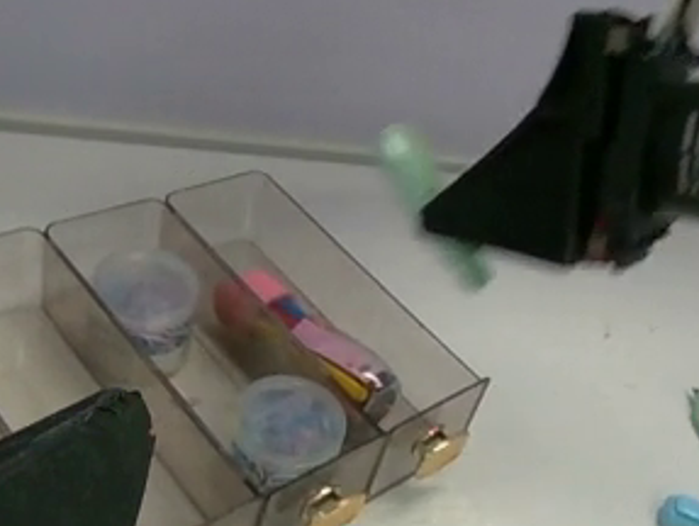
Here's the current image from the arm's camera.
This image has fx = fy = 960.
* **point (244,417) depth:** 51.0 cm
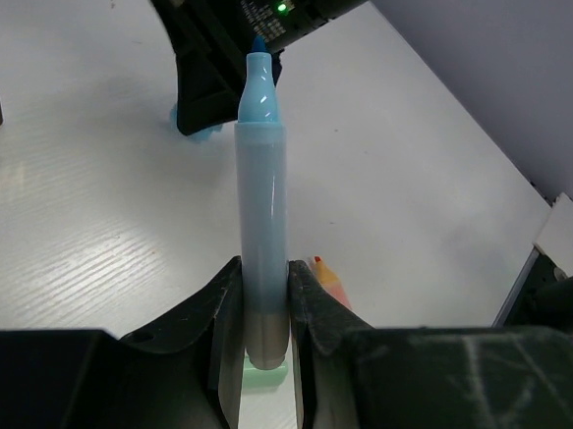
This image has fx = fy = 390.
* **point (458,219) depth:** 48.3 cm
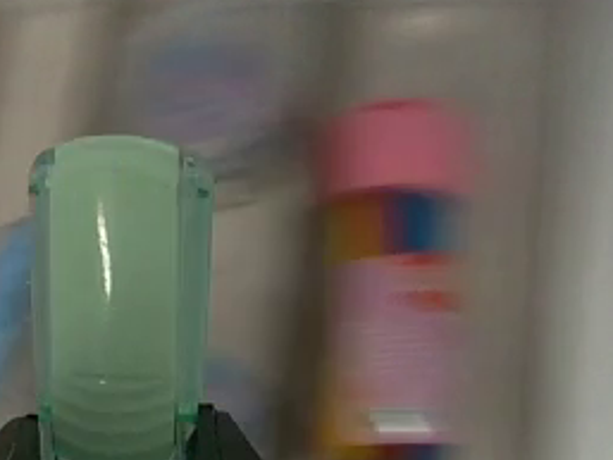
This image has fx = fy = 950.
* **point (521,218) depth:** 34.4 cm
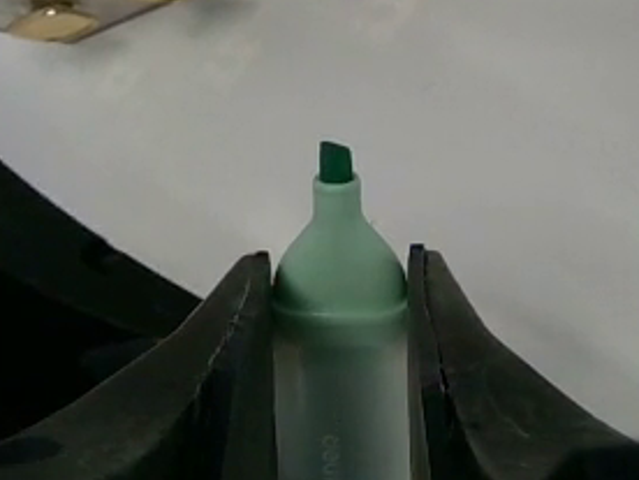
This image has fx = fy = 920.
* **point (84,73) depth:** 42.6 cm
